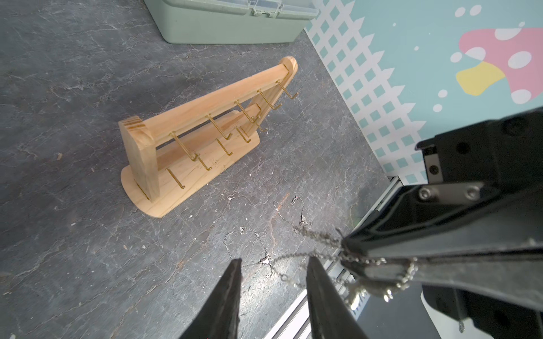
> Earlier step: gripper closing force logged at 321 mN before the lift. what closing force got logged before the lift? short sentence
The logged closing force was 321 mN.
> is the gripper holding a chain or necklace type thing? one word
Yes
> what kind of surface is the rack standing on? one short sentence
It's standing on a dark grey surface with a marbled, stone-like look.
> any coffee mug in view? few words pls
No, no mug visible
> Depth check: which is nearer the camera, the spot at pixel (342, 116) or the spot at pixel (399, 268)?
the spot at pixel (399, 268)
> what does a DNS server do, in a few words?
Translates domain names to IP addresses
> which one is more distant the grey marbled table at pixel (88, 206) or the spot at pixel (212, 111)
the grey marbled table at pixel (88, 206)
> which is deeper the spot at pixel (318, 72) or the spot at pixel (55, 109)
the spot at pixel (318, 72)
